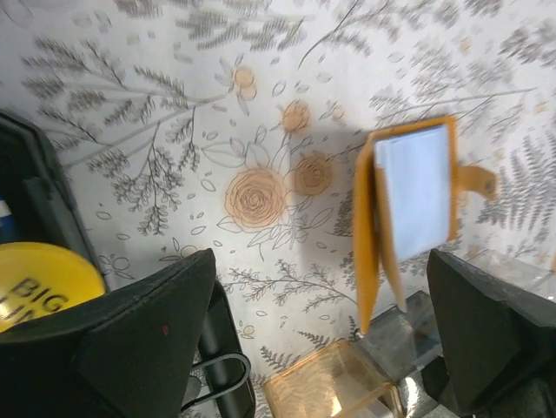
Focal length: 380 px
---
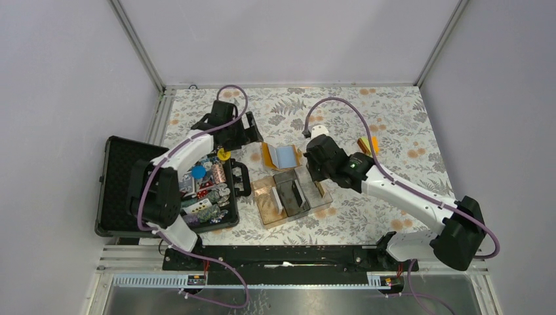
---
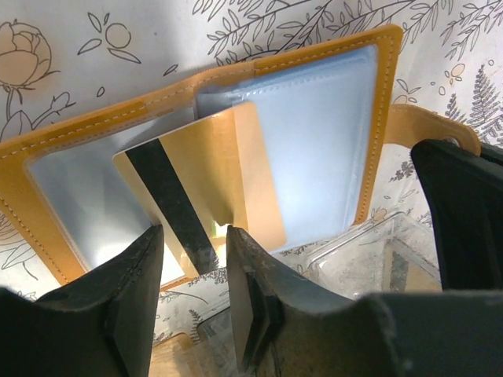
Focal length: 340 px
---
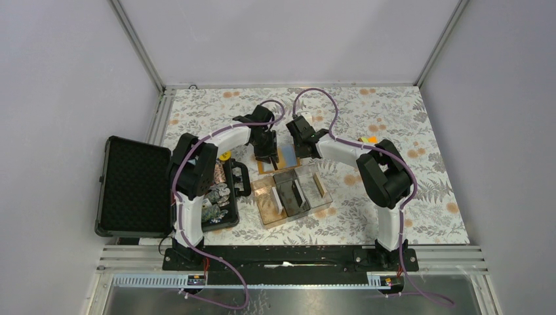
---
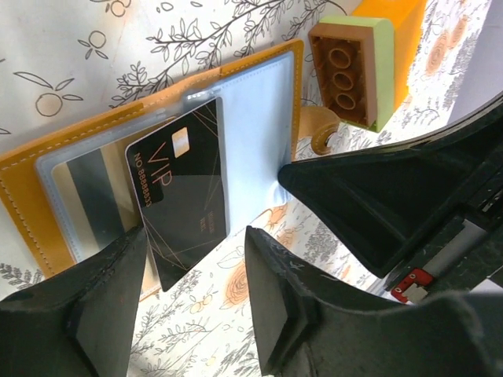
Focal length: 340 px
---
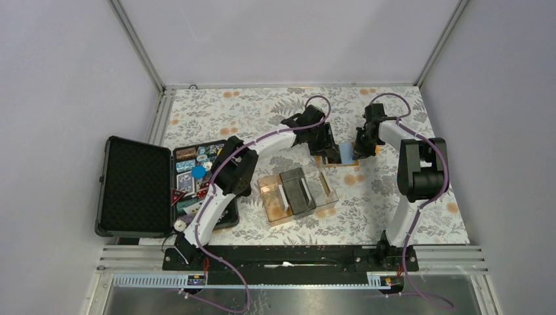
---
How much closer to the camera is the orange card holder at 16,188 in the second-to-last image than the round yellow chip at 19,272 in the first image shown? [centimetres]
2.5cm

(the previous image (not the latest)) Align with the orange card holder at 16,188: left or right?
Left

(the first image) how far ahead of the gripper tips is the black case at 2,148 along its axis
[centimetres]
2.0cm

